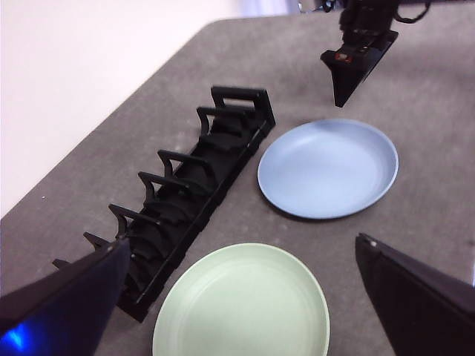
To center the pale green plate located at (248, 300) on the gripper's axis, what sideways and vertical motion is required (centimeters)? Round it. Use a full sentence.
Answer:
Move 1 cm right and 21 cm down to align with the pale green plate located at (248, 300).
Test item: indicate whether the blue plate located at (329, 168) is located left or right of the gripper. Tell me briefly.
Answer:
right
What's the forward offset of the blue plate located at (329, 168) from the fingertips along the tool axis (centimeters)? Round it. Tell me briefly.
Answer:
Approx. 37 cm.
